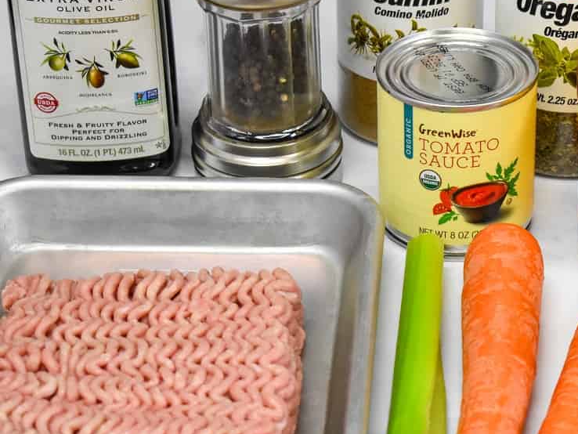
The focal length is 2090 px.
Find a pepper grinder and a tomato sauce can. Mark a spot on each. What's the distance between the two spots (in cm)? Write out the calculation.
Pepper grinder: at (260, 26), depth ≈ 91.7 cm
Tomato sauce can: at (456, 133), depth ≈ 87.9 cm
Difference across the image ≈ 9.9 cm
Depth difference = 91.7 − 87.9 = 3.8 cm
Total distance = √(difference across the image² + depth difference²) = √(9.9² + 3.8²) = 10.6 cm
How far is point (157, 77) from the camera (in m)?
0.938
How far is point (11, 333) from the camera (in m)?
0.837
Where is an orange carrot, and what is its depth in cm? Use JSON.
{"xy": [489, 385], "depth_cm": 82.6}
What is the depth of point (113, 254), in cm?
92.8
